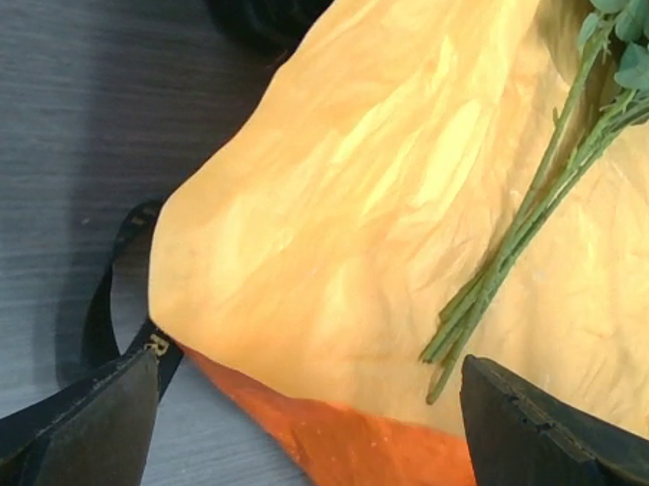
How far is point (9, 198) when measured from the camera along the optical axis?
0.242 meters

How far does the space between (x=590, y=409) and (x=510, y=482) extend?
421mm

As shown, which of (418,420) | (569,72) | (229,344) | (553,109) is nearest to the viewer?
(229,344)

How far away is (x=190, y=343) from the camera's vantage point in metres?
0.243

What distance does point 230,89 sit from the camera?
30.1 cm

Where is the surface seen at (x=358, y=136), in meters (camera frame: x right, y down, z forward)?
(0.013, -0.042, 0.250)

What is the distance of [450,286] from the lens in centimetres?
38.7

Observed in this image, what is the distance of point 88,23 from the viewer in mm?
262

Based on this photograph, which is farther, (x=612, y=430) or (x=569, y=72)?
(x=569, y=72)

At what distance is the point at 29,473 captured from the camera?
8.1 cm

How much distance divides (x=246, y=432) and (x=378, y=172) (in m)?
0.142

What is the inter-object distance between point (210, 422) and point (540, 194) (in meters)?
0.279

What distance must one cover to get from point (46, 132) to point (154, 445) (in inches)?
5.61

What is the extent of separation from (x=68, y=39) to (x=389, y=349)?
22.6cm

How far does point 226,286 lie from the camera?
0.790 feet

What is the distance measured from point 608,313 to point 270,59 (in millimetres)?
348

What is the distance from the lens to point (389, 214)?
323 millimetres

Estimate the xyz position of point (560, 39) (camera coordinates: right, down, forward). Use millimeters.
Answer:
(170, -146, 456)

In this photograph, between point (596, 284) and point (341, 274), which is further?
point (596, 284)

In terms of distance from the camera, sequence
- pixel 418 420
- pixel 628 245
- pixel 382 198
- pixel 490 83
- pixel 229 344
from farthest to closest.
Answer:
1. pixel 628 245
2. pixel 418 420
3. pixel 490 83
4. pixel 382 198
5. pixel 229 344

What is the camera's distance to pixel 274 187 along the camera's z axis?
228 mm

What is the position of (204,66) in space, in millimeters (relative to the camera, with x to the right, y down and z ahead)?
(-56, -82, 293)

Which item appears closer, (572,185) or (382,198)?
(382,198)
